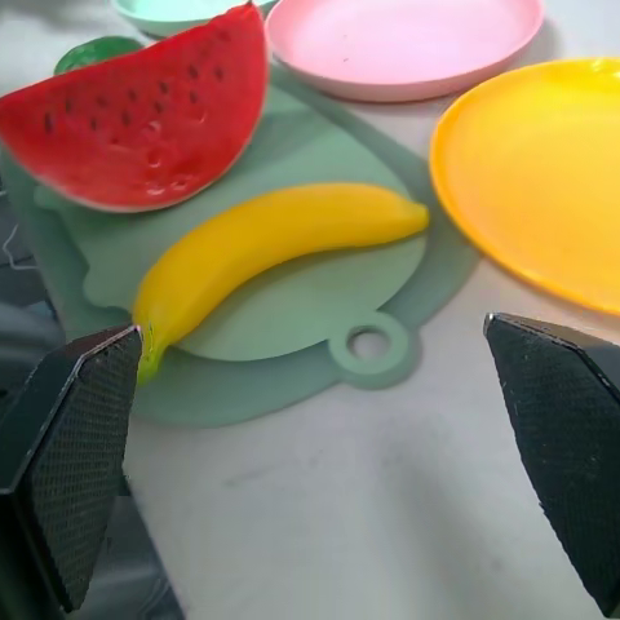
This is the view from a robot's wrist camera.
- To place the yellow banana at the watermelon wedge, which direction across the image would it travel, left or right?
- left
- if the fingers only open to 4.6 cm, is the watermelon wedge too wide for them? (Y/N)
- Y
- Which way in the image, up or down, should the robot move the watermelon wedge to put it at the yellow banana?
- down
